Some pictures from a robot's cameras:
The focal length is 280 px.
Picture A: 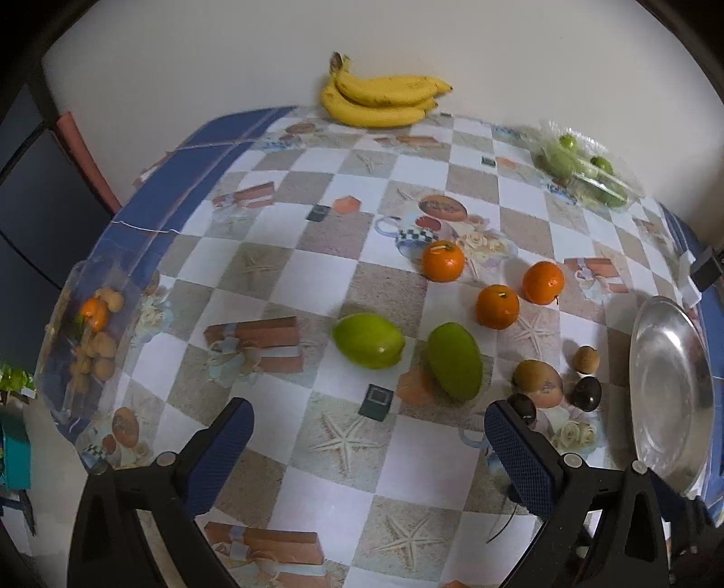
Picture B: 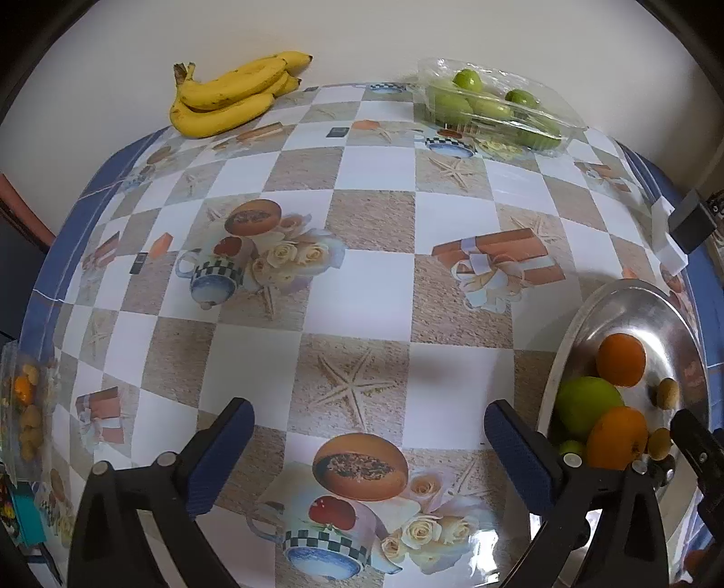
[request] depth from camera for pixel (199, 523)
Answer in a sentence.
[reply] The distance between the camera and pixel (199, 523) comes out to 12.3 cm.
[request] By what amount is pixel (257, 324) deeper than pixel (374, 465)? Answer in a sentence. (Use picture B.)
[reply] Pixel (257, 324) sits deeper in the scene than pixel (374, 465), by 3.5 cm.
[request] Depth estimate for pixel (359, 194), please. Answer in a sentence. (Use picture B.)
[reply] Relative to the camera, pixel (359, 194) sits at a depth of 20.6 cm.
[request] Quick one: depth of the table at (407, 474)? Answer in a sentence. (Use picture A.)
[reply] The camera sees the table at (407, 474) at a depth of 17.2 cm.
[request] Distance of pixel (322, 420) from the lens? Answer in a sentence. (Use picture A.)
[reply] The distance between the lens and pixel (322, 420) is 19.2 cm.
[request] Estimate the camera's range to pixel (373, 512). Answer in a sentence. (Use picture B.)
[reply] Along the camera's viewing axis, pixel (373, 512) is 12.7 cm out.
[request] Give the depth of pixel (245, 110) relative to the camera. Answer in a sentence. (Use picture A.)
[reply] The distance from the camera to pixel (245, 110) is 45.9 cm.
